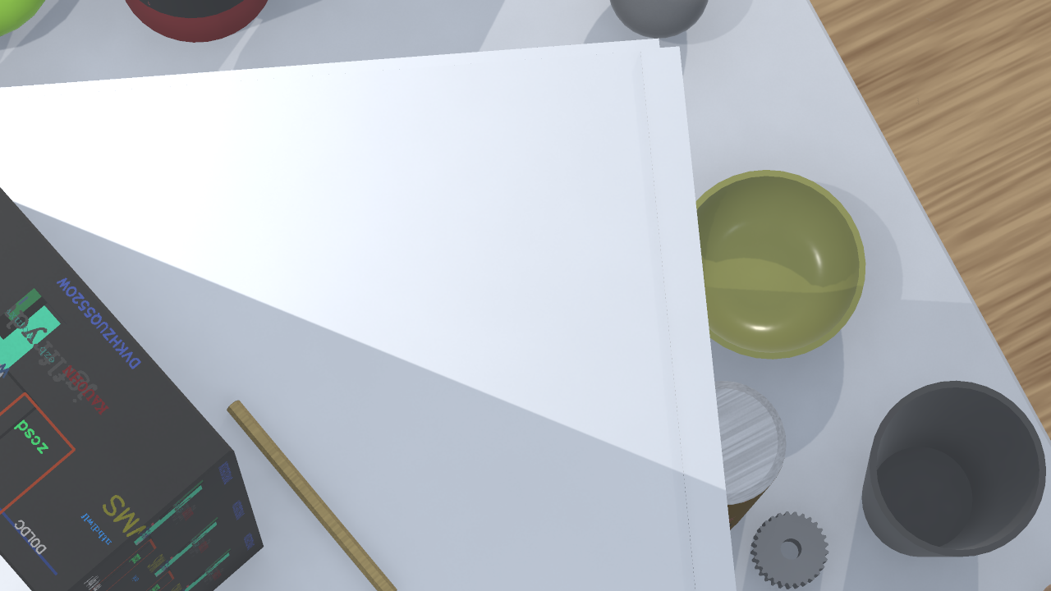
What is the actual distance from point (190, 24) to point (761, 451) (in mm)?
346

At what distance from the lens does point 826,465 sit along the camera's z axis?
4.695ft

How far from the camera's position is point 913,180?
7.885ft

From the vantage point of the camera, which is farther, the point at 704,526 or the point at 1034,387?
the point at 1034,387

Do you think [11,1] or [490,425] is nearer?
[490,425]

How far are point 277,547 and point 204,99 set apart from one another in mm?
154

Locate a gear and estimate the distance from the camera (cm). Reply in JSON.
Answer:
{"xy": [805, 544], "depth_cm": 141.2}

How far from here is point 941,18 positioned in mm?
2431

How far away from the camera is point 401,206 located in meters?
1.03

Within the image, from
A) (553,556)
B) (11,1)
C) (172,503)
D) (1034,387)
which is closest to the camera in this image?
(172,503)

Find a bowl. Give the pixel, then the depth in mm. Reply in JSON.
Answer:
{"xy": [777, 263], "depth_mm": 1445}

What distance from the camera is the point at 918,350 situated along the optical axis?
1444 millimetres

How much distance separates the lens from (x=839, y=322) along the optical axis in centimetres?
141.9

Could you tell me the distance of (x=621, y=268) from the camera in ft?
3.38

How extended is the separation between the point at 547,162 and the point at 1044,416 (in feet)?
4.58

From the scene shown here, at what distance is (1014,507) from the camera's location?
1358 millimetres

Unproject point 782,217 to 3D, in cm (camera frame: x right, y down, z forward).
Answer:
(12.1, -3.6, 144.8)

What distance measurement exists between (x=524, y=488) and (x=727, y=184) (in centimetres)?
44.1

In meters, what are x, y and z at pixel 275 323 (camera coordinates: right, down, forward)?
(-0.083, 0.009, 1.022)
